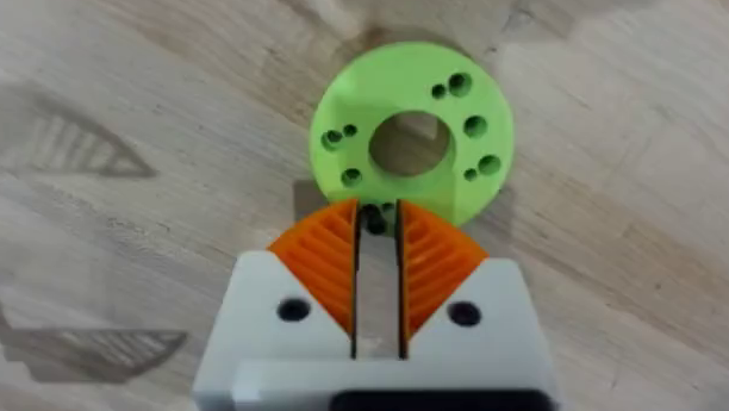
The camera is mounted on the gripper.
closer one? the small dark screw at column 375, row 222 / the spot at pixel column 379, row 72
spot at pixel column 379, row 72
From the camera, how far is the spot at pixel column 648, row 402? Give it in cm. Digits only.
28.4
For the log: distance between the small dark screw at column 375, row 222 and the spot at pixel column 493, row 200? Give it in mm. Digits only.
62
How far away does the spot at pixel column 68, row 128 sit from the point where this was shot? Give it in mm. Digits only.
205
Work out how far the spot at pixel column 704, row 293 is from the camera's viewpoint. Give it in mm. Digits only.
247
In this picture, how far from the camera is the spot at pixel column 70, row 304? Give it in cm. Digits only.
25.1
